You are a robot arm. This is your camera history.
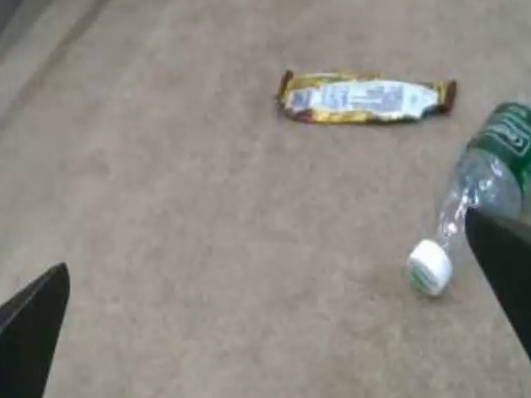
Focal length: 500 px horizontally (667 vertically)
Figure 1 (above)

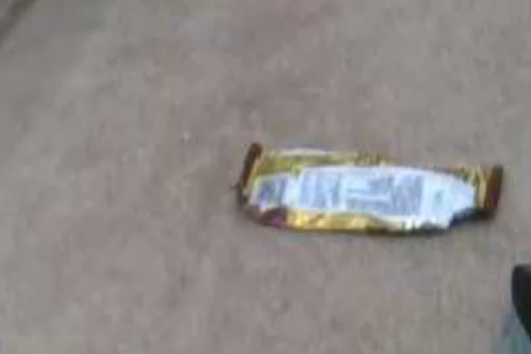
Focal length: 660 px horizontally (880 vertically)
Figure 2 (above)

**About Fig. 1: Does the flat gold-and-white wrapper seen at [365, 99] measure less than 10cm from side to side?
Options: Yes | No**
Yes

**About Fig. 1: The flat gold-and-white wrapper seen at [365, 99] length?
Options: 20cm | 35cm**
20cm

